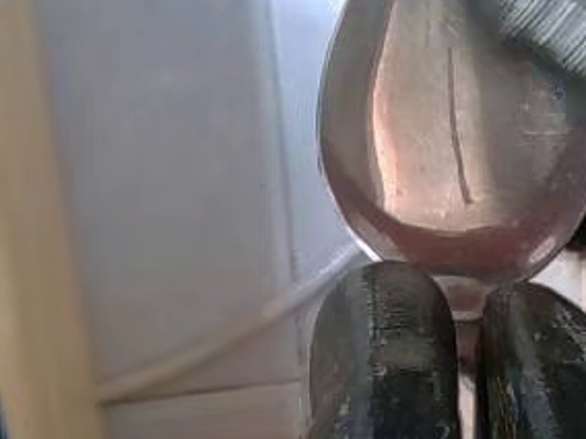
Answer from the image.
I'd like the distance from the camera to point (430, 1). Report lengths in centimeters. 11.9
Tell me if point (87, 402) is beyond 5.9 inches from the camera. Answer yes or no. yes
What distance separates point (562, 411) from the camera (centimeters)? 6.7
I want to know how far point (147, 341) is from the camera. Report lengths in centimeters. 45.4
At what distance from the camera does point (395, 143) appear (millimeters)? 116
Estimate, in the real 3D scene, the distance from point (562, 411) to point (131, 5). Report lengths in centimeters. 40.7
